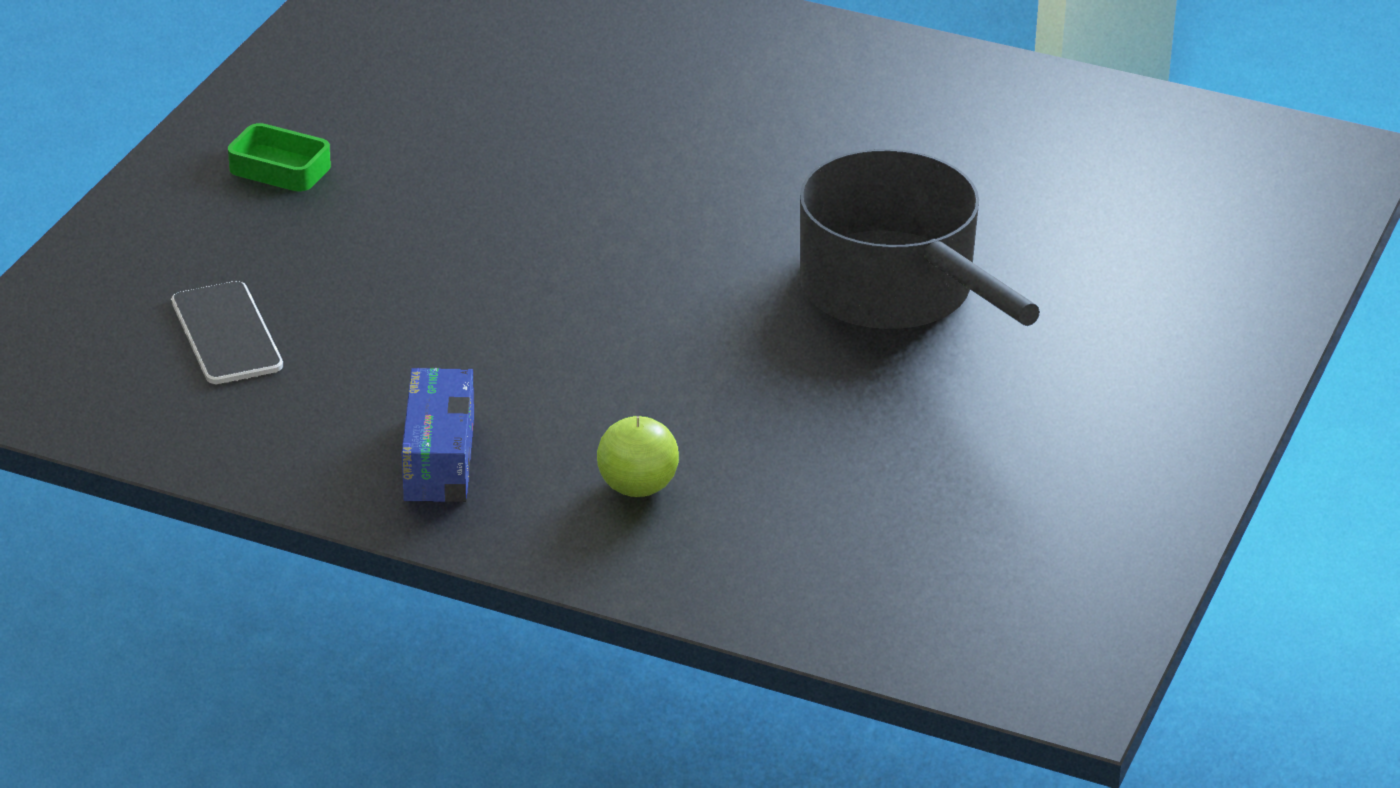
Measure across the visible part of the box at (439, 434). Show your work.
Physical span ≈ 5.9 cm
Edges: (404, 434), (471, 435)
Span in pixels = √((471 − 404)² + (435 − 434)²) = 67 px
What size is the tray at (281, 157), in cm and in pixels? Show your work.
Physical span ≈ 10.5 cm
Edges: (230, 144), (327, 169)
Span in pixels = √((327 − 230)² + (169 − 144)²) = 100 px
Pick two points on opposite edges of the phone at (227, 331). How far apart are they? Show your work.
Physical span ≈ 7.4 cm
Edges: (192, 348), (260, 317)
Span in pixels = √((260 − 192)² + (348 − 317)²) = 75 px
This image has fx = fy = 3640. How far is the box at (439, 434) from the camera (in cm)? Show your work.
Depth = focal length × physical span / span in pixels = 3640 × 5.9 / 67 = 320.5 cm
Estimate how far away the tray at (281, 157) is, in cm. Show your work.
Depth = focal length × physical span / span in pixels = 3640 × 10.5 / 100 = 382.2 cm
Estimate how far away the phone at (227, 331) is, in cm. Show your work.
Depth = focal length × physical span / span in pixels = 3640 × 7.4 / 75 = 359.1 cm
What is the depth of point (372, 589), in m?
4.19
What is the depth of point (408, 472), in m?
3.20
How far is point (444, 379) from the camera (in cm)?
327.7
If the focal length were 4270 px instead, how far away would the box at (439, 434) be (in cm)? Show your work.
Depth = focal length × physical span / span in pixels = 4270 × 5.9 / 67 = 376.0 cm
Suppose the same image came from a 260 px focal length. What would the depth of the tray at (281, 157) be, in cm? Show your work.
Depth = focal length × physical span / span in pixels = 260 × 10.5 / 100 = 27.3 cm
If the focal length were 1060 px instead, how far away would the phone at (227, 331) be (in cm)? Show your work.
Depth = focal length × physical span / span in pixels = 1060 × 7.4 / 75 = 104.6 cm
